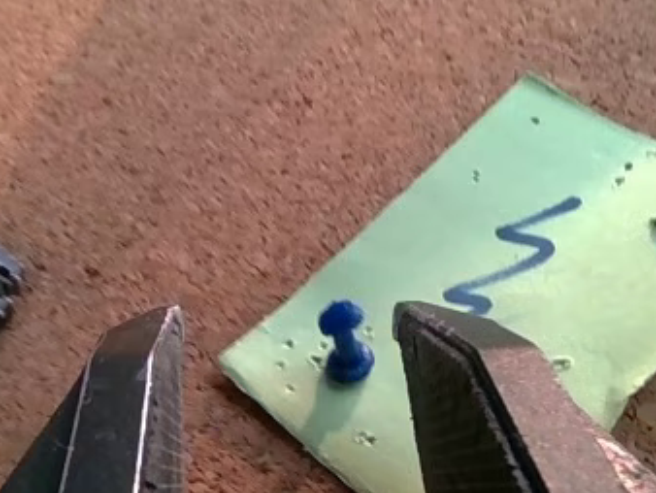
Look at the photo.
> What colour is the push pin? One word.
Blue
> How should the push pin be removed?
Grip it by its head and pull it straight out, keeping clear of the sharp point.
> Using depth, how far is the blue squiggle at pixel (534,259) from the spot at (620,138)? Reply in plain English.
That's roughly 1.2 inches.
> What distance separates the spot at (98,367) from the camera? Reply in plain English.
I'd say 3.1 inches.
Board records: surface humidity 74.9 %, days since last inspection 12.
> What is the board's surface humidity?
The board's surface humidity is 74.9 %.
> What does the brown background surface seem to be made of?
Cork
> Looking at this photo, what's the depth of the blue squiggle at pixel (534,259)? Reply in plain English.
5.1 inches.
